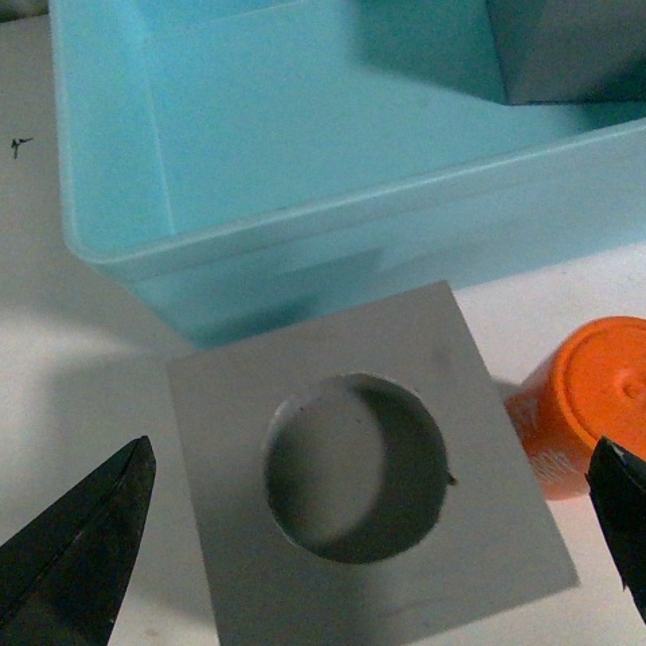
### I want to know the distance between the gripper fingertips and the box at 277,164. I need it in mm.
215 millimetres

